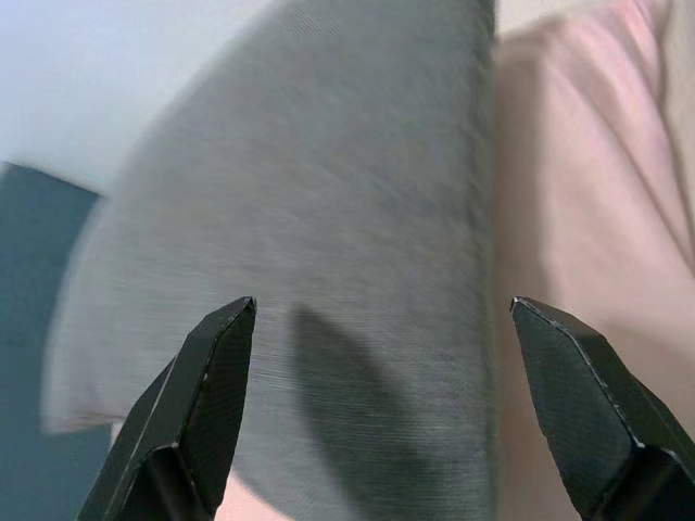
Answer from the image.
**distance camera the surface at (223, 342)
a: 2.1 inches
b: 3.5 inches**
b

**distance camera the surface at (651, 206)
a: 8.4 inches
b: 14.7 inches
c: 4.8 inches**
a

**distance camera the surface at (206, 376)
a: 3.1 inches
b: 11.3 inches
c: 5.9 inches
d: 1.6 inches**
a

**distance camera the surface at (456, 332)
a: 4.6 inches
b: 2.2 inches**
a

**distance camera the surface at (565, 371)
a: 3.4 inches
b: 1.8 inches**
a

